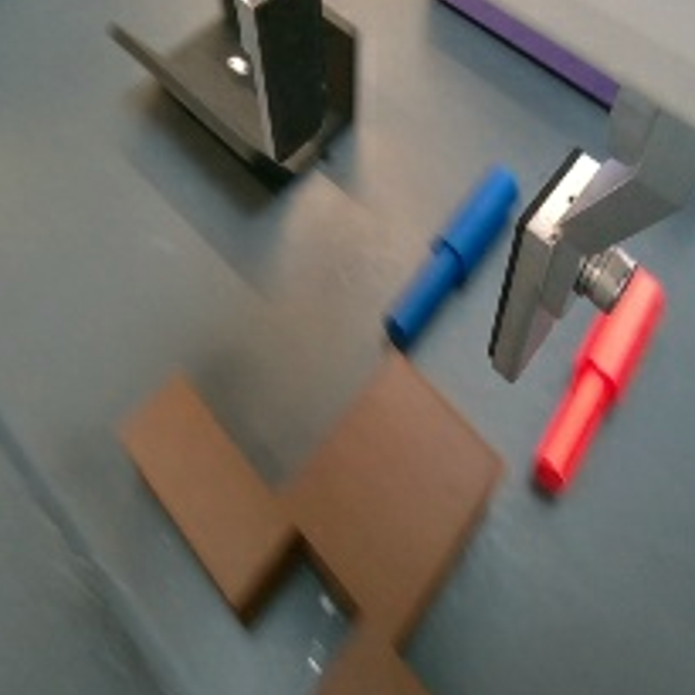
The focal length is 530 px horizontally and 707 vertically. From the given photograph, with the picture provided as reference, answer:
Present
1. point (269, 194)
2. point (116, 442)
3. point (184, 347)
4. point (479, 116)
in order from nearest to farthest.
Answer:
point (116, 442)
point (184, 347)
point (269, 194)
point (479, 116)

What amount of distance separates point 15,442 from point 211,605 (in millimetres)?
109

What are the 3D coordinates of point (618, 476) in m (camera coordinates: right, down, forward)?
(0.124, 0.044, 0.237)

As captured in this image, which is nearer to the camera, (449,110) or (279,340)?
(279,340)

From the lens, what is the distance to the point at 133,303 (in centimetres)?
27.4

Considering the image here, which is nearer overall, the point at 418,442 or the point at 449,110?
the point at 418,442

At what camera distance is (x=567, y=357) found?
0.263 metres

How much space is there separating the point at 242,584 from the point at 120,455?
3.44 inches

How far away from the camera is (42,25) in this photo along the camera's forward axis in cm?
37.0

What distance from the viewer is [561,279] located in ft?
0.365

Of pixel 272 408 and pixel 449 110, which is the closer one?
pixel 272 408

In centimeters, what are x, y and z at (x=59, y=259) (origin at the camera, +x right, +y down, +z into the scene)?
(-15.3, -3.5, 28.5)

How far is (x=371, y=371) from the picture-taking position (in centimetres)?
25.9

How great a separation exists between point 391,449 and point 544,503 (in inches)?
3.02

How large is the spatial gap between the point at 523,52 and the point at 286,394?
25.7 cm

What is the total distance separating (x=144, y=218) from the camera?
0.978 feet

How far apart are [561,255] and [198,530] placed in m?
0.147

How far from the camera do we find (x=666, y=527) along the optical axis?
0.227m

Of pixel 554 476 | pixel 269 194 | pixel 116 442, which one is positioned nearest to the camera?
pixel 554 476

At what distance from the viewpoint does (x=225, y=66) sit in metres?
0.343

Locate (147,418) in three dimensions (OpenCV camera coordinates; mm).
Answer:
(-80, 21, 214)

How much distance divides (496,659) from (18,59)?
0.393 meters

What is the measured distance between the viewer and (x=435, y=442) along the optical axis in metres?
0.211
